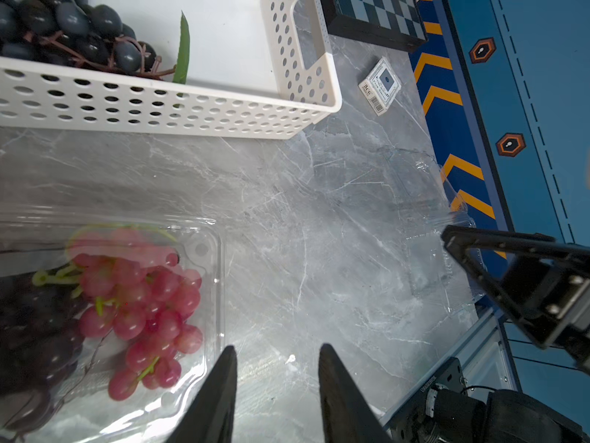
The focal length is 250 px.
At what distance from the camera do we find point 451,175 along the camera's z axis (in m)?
0.608

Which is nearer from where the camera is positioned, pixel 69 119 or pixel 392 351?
pixel 69 119

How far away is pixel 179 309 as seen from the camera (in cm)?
16.6

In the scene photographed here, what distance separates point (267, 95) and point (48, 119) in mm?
218

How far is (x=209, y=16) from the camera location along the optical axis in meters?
0.281

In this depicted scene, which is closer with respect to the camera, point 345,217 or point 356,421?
point 356,421

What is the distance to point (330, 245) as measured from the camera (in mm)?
333

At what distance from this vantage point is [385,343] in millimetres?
362

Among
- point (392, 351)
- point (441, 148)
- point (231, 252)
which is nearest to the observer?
point (231, 252)

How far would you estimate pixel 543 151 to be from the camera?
491mm

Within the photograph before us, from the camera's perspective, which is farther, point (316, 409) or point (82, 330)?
point (316, 409)

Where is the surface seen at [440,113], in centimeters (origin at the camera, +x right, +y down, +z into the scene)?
(34.3, -23.9, 60.6)

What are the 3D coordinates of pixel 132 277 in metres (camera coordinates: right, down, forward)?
(-0.096, 0.031, 0.142)

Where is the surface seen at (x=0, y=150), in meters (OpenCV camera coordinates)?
(-0.211, -0.048, 0.163)

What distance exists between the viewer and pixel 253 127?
250mm

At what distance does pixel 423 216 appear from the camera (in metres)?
0.482

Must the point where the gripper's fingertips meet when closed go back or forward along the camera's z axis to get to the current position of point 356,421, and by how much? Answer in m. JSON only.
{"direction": "back", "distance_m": 0.032}

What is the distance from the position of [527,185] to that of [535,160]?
0.147 feet

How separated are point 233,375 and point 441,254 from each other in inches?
20.29

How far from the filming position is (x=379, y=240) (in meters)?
0.396

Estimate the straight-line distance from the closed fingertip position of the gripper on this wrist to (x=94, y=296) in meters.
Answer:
0.118

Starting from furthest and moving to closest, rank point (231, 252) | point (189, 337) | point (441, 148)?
point (441, 148), point (231, 252), point (189, 337)

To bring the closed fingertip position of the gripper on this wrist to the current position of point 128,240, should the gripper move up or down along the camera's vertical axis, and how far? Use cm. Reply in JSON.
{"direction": "up", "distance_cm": 3.8}

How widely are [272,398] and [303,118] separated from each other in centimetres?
27.0

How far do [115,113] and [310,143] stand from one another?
22.9 cm

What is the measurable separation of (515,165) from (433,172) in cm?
15.4

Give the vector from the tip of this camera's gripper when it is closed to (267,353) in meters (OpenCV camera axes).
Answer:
(-0.023, 0.078, 0.160)
